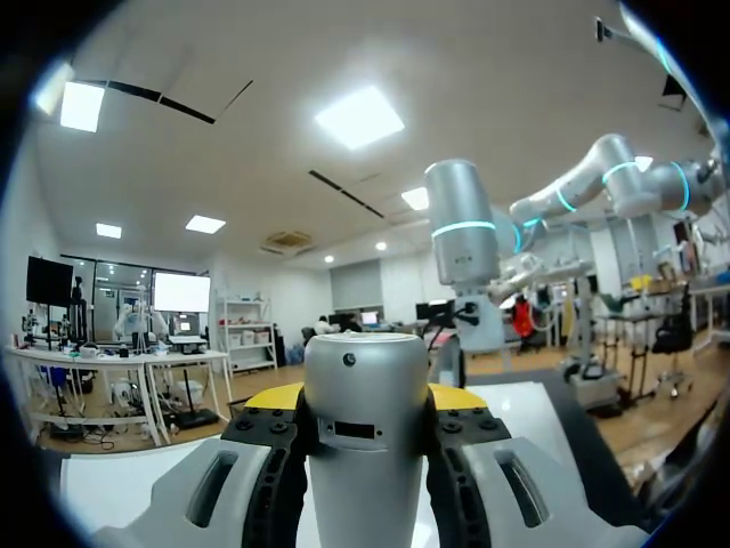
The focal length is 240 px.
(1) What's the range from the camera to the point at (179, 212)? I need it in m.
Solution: The camera is 2.617 meters from the point at (179, 212).
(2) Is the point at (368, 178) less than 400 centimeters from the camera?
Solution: Yes.
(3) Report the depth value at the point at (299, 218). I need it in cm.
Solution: Depth: 365.3 centimeters.
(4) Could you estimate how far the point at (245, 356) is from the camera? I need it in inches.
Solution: 174.5 inches from the camera.
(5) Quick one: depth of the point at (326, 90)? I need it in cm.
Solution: Close to 141.0 centimeters.
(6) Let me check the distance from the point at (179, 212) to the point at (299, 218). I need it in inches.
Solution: Approximately 77.1 inches.
